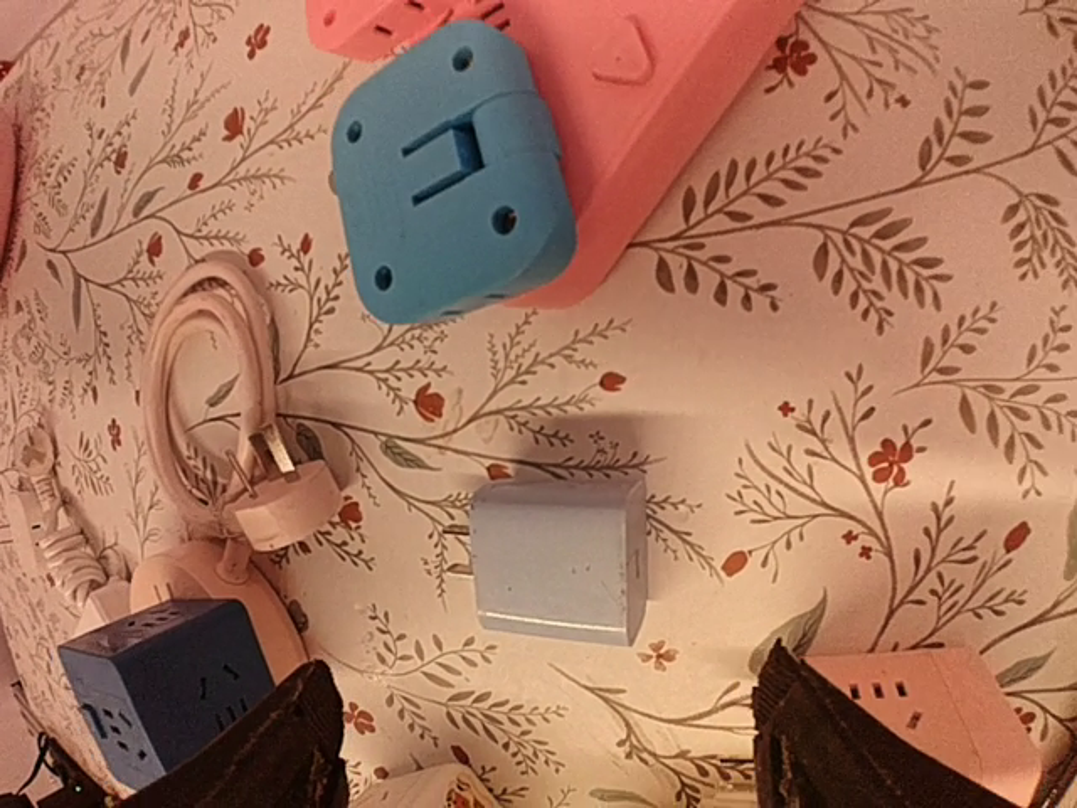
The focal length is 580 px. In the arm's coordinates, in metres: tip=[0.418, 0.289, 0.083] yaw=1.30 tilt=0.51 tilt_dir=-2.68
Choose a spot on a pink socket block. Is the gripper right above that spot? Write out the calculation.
Pink socket block: at (636, 76)
Spot straight below the gripper: (610, 603)
Gap right in the image ≈ 0.013 m
Gap up in the image ≈ 0.118 m
Image right, in the arm's axes = (cos(yaw), sin(yaw)) = (cos(1.30), sin(1.30)) = (0.267, 0.964)
Image up, in the arm's axes = (-sin(yaw), cos(yaw)) = (-0.964, 0.267)
Move = gap right · image right + gap up · image up = 0.013 · (0.267, 0.964) + 0.118 · (-0.964, 0.267) = (-0.110, 0.044) m
New position = tip + move = (0.418, 0.289) + (-0.110, 0.044) = (0.308, 0.333) m
Length of the move = √((-0.110)² + 0.044²) = 0.118 m
Lined up (within 0.02 m)? 0.118 ≥ 0.02, so no
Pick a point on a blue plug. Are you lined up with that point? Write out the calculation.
Blue plug: at (446, 150)
Spot straight below the gripper: (610, 603)
Gap right in the image ≈ -0.027 m
Gap up in the image ≈ 0.105 m
Image right, in the arm's axes = (cos(yaw), sin(yaw)) = (cos(1.30), sin(1.30)) = (0.267, 0.964)
Image up, in the arm's axes = (-sin(yaw), cos(yaw)) = (-0.964, 0.267)
Move = gap right · image right + gap up · image up = -0.027 · (0.267, 0.964) + 0.105 · (-0.964, 0.267) = (-0.108, 0.002) m
New position = tip + move = (0.418, 0.289) + (-0.108, 0.002) = (0.310, 0.291) m
Length of the move = √((-0.108)² + 0.002²) = 0.108 m
Lined up (within 0.02 m)? 0.108 ≥ 0.02, so no
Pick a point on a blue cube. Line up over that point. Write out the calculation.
Blue cube: at (170, 674)
Spot straight below the gripper: (610, 603)
Gap right in the image ≈ -0.128 m
Gap up in the image ≈ -0.035 m
Image right, in the arm's axes = (cos(yaw), sin(yaw)) = (cos(1.30), sin(1.30)) = (0.267, 0.964)
Image up, in the arm's axes = (-sin(yaw), cos(yaw)) = (-0.964, 0.267)
Move = gap right · image right + gap up · image up = -0.128 · (0.267, 0.964) + (-0.035) · (-0.964, 0.267) = (0.000, -0.133) m
New position = tip + move = (0.418, 0.289) + (0.000, -0.133) = (0.418, 0.156) m
Length of the move = √(0.000² + (-0.133)²) = 0.133 m
Lined up before the move (within 0.02 m)? 0.133 ≥ 0.02, so no
